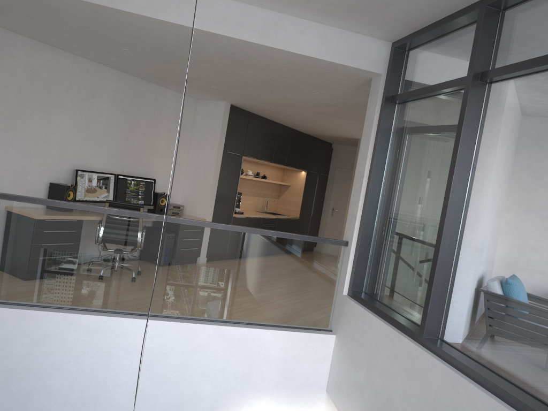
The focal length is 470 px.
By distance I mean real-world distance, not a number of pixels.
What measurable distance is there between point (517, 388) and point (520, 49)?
202 cm

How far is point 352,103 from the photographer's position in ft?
19.9

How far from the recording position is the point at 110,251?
4046 mm

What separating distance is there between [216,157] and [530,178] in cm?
562

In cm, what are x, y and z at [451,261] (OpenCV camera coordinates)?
(123, 39, 328)

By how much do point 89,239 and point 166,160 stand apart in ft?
12.4

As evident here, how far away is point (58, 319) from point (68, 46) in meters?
3.30

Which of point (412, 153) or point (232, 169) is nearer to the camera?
point (412, 153)

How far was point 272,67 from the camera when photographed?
4.86 meters

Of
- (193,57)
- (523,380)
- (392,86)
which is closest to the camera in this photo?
(523,380)

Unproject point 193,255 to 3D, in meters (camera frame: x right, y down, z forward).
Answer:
(-0.72, 0.45, 4.23)

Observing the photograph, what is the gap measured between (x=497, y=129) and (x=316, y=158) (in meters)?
7.94

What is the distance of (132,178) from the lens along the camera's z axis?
6.93m

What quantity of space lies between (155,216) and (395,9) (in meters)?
2.56

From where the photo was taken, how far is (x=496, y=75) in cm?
305

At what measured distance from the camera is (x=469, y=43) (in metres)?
3.48

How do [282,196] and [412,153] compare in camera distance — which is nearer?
[412,153]

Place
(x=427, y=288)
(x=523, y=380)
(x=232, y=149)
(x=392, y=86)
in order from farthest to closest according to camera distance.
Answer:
(x=232, y=149), (x=392, y=86), (x=427, y=288), (x=523, y=380)

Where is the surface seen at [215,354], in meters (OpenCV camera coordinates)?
(-0.53, 1.34, 4.25)

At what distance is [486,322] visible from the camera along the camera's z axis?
9.53 ft

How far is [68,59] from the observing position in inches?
232

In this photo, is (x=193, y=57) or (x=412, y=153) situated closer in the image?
(x=412, y=153)

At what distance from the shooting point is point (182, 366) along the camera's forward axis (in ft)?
13.7
